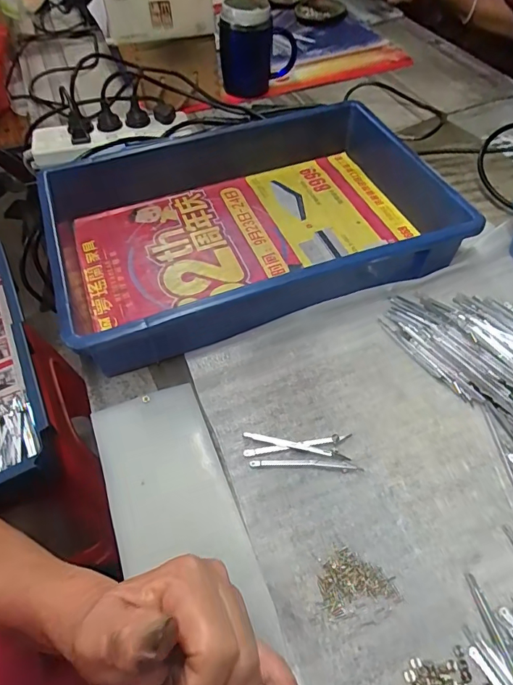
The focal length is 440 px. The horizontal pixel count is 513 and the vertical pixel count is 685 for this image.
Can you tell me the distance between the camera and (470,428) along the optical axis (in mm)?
393

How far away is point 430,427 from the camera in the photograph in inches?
15.59

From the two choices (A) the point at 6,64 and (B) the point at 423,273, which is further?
(A) the point at 6,64

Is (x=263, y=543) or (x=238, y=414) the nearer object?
(x=263, y=543)

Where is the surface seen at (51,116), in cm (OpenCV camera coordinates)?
(-31.5, -34.9, 70.1)

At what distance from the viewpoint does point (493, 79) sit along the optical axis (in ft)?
2.34

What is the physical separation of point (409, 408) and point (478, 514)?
10.3cm

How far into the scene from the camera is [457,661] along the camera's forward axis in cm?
29.1

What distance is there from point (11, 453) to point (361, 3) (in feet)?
3.31

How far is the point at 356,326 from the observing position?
0.47 meters

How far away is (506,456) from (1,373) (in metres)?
0.62

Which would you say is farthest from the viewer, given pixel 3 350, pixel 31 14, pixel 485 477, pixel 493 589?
pixel 31 14

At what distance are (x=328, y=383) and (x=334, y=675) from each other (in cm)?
22.6

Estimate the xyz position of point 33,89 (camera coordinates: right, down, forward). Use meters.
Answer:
(-0.383, -0.435, 0.783)

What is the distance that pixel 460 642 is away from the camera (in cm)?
29.7

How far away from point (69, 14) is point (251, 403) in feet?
2.95

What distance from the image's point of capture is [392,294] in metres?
0.48

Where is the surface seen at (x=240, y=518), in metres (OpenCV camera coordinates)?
(-0.012, 0.139, 0.352)

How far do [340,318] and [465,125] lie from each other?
0.45 m

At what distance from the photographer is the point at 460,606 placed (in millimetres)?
311

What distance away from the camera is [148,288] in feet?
1.64

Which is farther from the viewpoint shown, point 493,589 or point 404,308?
point 404,308

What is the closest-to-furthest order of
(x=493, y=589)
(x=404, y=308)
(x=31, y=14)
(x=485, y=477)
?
1. (x=493, y=589)
2. (x=485, y=477)
3. (x=404, y=308)
4. (x=31, y=14)
